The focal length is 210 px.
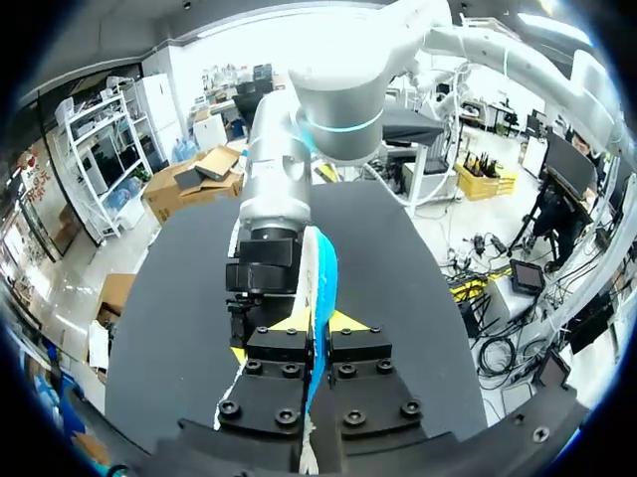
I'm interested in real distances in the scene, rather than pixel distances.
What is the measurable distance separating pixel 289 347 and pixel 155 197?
1.81 meters

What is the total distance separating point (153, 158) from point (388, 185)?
12.179 feet

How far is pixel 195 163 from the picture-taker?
3.901 ft

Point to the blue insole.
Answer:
(323,279)

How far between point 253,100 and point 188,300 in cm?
325.0

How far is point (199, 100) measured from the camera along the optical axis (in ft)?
11.03

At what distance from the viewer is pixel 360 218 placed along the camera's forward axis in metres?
0.45

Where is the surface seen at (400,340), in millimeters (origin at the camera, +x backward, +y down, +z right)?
(-258, 154, 115)

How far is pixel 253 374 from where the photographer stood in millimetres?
62

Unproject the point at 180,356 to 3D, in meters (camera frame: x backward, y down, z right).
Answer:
(-0.246, 0.205, -0.232)

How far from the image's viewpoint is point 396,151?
1811mm

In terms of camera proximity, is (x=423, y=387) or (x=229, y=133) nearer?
(x=423, y=387)

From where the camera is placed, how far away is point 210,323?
0.968 feet

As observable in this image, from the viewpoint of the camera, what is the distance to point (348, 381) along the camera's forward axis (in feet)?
0.20

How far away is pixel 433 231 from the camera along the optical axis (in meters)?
1.46

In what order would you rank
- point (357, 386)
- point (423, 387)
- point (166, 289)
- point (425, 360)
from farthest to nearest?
point (166, 289) > point (425, 360) > point (423, 387) > point (357, 386)

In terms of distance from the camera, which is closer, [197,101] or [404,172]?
[404,172]

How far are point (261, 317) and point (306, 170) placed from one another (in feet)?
0.76
